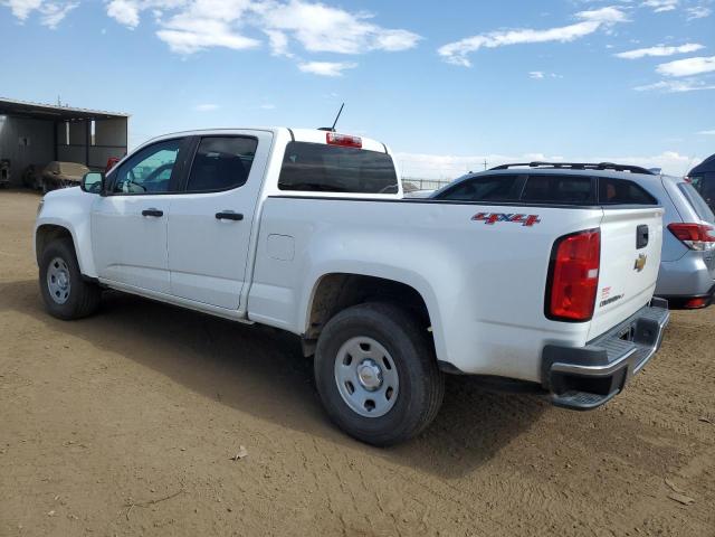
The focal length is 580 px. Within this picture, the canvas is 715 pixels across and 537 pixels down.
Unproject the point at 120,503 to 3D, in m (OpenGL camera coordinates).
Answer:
(-1.16, -1.15, -2.85)

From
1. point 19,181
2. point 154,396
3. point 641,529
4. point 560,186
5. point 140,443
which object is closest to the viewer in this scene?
point 641,529

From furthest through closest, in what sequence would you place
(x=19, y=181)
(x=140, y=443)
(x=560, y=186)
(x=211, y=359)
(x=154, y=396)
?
1. (x=19, y=181)
2. (x=560, y=186)
3. (x=211, y=359)
4. (x=154, y=396)
5. (x=140, y=443)

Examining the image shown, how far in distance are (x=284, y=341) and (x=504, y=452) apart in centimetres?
261

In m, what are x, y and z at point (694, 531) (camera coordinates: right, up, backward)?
(1.61, -1.26, -2.79)

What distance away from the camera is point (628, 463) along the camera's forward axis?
343cm

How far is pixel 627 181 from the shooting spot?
19.9 feet

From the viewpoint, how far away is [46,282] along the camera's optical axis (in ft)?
19.7

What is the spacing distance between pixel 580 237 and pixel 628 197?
375 centimetres

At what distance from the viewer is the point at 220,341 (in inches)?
214

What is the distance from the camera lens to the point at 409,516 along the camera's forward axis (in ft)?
9.35

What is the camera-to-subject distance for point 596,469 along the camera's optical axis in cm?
335

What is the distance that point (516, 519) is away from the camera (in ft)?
9.36

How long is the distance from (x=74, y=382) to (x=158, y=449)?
4.31 feet

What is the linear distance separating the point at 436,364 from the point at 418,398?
0.74 feet

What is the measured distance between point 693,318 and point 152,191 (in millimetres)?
6312

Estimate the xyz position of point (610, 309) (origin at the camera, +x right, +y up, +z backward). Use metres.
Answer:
(1.37, -0.22, -3.17)

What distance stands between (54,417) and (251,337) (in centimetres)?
213

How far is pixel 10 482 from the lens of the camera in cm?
298

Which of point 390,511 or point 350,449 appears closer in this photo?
point 390,511

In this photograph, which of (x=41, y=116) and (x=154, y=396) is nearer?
(x=154, y=396)

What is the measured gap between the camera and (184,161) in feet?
15.8

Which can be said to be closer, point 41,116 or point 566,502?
point 566,502
